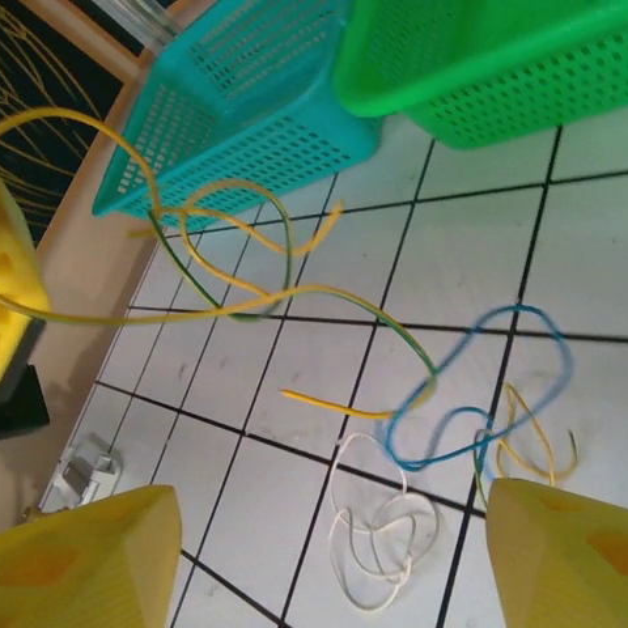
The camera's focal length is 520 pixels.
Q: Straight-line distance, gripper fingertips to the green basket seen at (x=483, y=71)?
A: about 9.6 in
